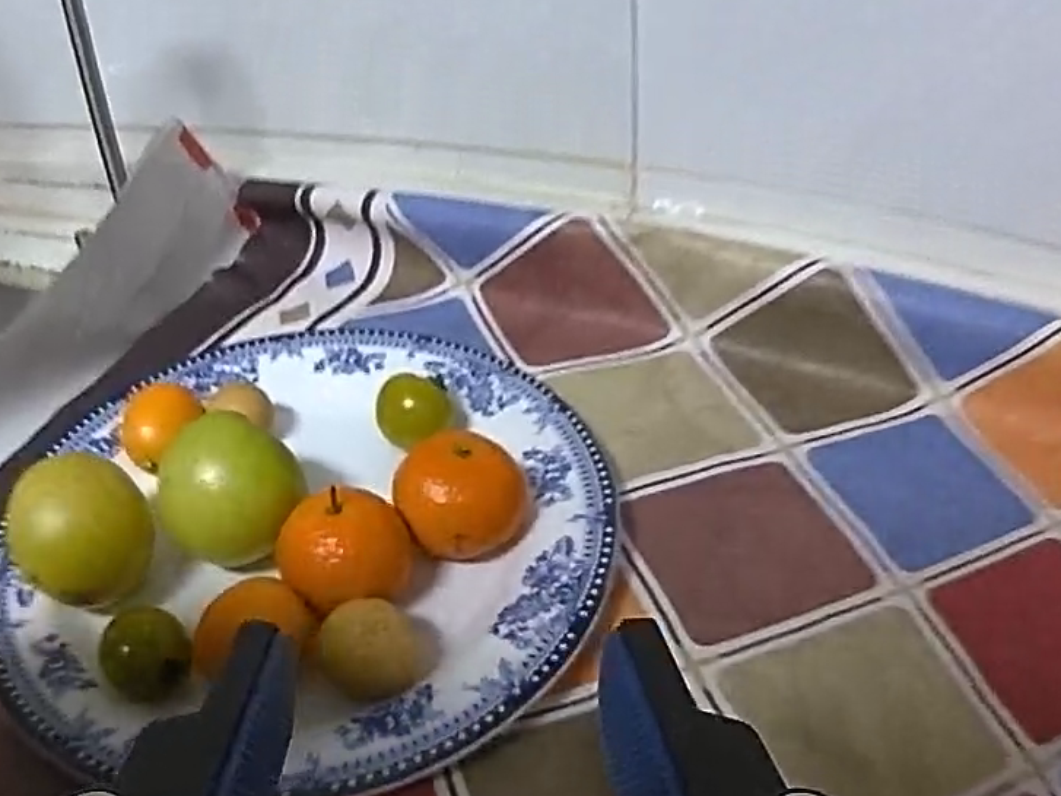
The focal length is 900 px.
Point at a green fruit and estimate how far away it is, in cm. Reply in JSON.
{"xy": [80, 539], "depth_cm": 25.5}
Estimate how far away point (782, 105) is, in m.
0.329
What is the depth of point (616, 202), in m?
0.387
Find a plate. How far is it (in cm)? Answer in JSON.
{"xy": [510, 618], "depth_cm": 25.5}
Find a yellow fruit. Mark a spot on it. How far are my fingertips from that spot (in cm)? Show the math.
Where the fingertips would meet: pixel (454, 648), depth ≈ 12.9 cm
Yellow fruit: pixel (372, 657), depth ≈ 23.5 cm
Ahead = object depth - fingertip depth = 23.5 - 12.9 = 10.6 cm
Right of the fingertips ≈ -2.1 cm
Down from the fingertips ≈ 3.3 cm
Distance = sqrt(ahead^2 + right^2 + down^2) = sqrt(10.6^2 + (-2.1)^2 + 3.3^2) = 11.3 cm
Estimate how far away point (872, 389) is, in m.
0.329
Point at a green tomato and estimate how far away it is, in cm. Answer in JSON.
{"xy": [145, 650], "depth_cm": 23.7}
